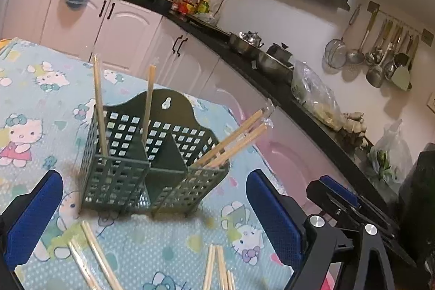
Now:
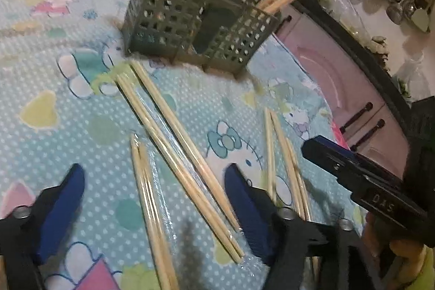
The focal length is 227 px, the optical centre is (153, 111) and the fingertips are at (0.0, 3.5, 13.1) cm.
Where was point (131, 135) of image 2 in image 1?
out of view
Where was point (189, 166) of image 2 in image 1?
out of view
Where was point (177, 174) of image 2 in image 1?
out of view
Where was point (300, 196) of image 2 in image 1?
out of view
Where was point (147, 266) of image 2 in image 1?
out of view
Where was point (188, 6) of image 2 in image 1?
[129, 179]
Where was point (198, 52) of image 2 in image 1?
[146, 203]
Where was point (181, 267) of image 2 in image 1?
out of view
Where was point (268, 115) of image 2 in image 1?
[212, 253]
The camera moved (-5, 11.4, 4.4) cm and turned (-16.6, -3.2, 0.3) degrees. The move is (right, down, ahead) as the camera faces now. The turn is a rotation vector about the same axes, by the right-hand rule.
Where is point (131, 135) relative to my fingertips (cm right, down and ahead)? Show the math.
Match in image 1: out of view, so can't triangulate
Depth ≈ 17.8 cm
Right of the camera = (x - centre x) * depth / focal length = (131 - 153) * 17.8 / 227 = -1.7 cm
Down from the camera = (y - centre y) * depth / focal length = (135 - 111) * 17.8 / 227 = 1.9 cm
From the fingertips = (right, down, depth) - fingertips = (-1.7, 1.9, 17.8) - (0.0, 3.5, 13.1) = (-1.7, -1.6, 4.7) cm
Between the fingers? no
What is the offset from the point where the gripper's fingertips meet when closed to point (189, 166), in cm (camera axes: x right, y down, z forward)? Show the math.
Match in image 1: out of view, so can't triangulate
Depth ≈ 17.9 cm
Right of the camera ≈ 3.0 cm
Down from the camera ≈ 4.5 cm
From the fingertips = (right, down, depth) - fingertips = (3.0, 4.5, 17.9) - (0.0, 3.5, 13.1) = (3.0, 1.0, 4.8) cm
Between the fingers? no
